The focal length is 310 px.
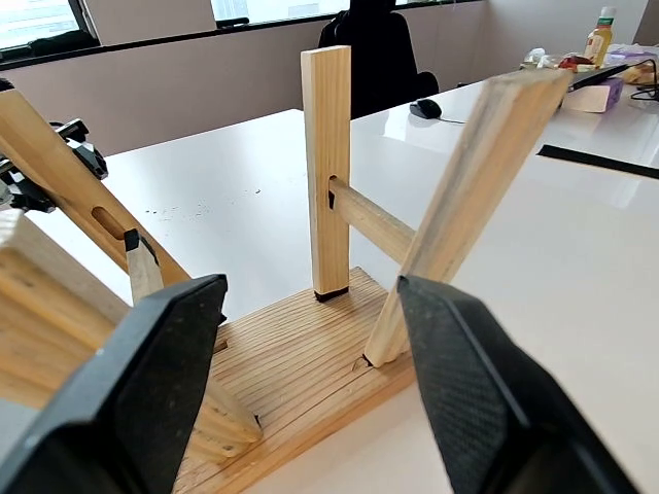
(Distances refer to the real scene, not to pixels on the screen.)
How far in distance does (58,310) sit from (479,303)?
0.388 feet

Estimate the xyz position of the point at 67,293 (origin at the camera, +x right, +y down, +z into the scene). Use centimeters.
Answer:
(-7.8, 0.9, 9.5)

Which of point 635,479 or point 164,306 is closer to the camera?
point 164,306

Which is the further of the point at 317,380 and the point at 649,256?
the point at 649,256

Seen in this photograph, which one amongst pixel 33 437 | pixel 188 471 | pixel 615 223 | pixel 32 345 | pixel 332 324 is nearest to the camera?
pixel 33 437

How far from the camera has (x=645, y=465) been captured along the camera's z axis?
0.675 feet

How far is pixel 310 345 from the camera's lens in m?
0.275

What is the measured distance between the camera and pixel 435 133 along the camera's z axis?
709 mm

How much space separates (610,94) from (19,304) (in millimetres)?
1031

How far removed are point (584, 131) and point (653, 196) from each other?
0.270 metres

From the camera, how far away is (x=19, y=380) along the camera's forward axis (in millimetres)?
98

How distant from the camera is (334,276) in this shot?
0.301m

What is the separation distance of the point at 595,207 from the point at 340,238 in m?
0.397

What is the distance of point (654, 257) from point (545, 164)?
0.841 ft

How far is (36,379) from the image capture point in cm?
10.0

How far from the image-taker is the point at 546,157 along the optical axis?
559mm

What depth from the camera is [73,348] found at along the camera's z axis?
0.102 m

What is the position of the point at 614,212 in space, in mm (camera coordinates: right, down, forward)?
(391, -71, 419)

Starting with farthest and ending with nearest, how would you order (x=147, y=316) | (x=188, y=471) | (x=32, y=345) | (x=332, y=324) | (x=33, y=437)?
(x=332, y=324), (x=188, y=471), (x=32, y=345), (x=147, y=316), (x=33, y=437)

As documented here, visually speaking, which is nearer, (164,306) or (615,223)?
(164,306)

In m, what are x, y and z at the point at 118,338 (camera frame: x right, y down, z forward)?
(-0.042, 0.015, 0.064)

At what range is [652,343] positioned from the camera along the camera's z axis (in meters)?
0.272

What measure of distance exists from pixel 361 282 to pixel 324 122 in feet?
0.546
